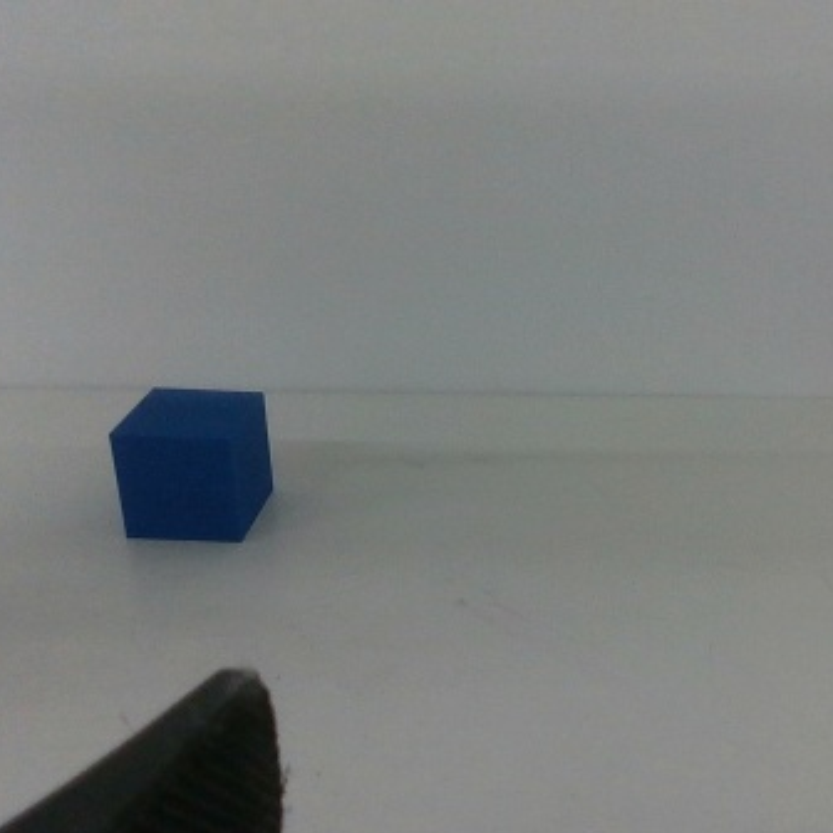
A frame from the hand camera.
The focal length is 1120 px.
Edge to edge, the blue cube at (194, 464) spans 7cm.
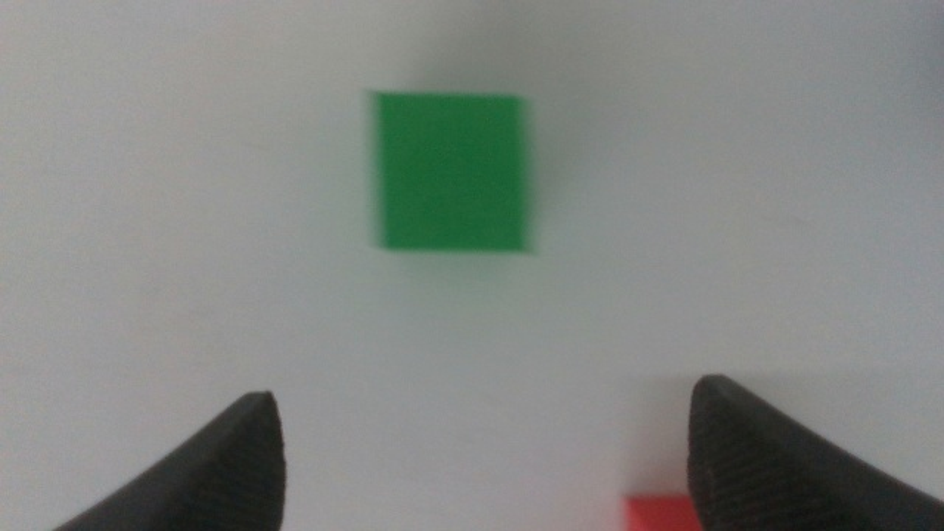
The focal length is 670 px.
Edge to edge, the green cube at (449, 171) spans 5cm.
